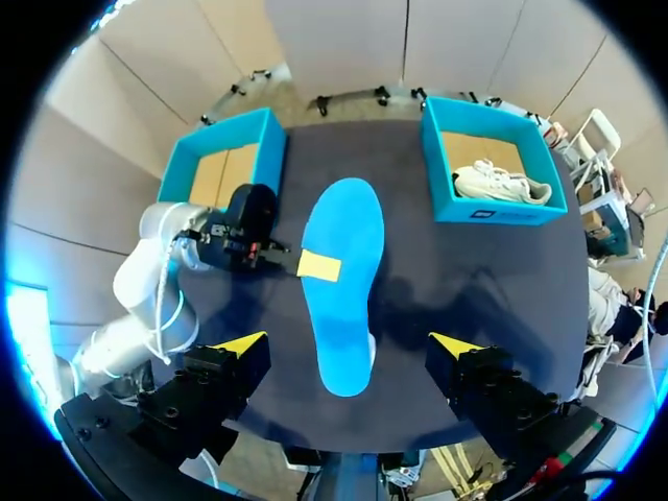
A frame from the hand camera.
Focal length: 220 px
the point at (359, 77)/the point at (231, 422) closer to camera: the point at (231, 422)
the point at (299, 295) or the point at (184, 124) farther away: the point at (184, 124)
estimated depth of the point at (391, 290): 0.500 metres
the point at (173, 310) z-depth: 0.253 metres
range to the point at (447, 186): 0.396 metres
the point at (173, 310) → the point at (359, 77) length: 1.756 metres
